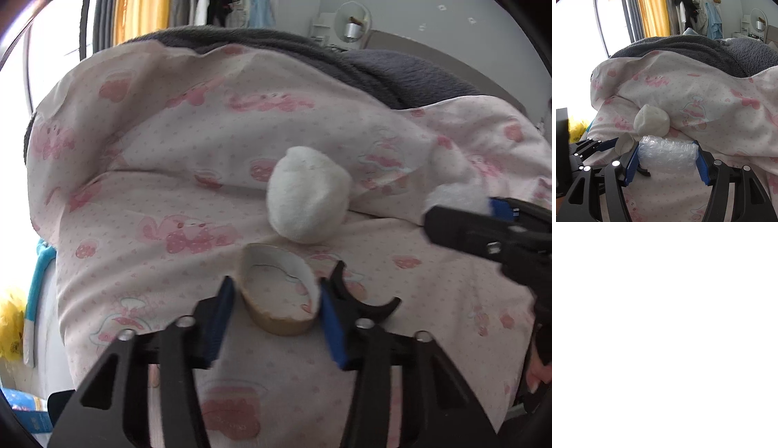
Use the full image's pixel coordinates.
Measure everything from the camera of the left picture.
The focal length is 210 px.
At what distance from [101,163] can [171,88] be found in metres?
0.113

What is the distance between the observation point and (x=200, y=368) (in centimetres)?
6.4

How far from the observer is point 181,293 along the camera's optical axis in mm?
112

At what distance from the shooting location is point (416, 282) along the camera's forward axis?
139mm

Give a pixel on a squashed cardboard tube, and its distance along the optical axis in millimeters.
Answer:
[276,299], 120 millimeters

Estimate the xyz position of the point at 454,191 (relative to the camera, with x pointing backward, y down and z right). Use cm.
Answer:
(-7.5, -1.8, 8.8)

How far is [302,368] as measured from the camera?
9.0cm

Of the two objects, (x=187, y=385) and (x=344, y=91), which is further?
(x=344, y=91)

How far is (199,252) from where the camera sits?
0.438 feet

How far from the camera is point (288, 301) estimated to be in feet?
0.394

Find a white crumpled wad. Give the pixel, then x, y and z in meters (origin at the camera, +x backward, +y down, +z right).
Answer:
[308, 195], at (-0.126, -0.020, 0.021)

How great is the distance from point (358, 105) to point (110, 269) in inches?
10.04

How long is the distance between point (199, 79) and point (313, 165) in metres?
0.149

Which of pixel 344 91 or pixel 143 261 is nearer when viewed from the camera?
pixel 143 261

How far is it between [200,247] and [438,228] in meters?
0.139

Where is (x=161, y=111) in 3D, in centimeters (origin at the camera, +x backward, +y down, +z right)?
(-15.8, -11.1, -10.6)

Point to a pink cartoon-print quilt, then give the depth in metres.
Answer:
(155,165), 0.178 metres

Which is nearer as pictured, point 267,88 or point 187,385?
point 187,385

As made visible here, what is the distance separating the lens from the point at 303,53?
8.39 inches

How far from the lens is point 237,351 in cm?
9.3
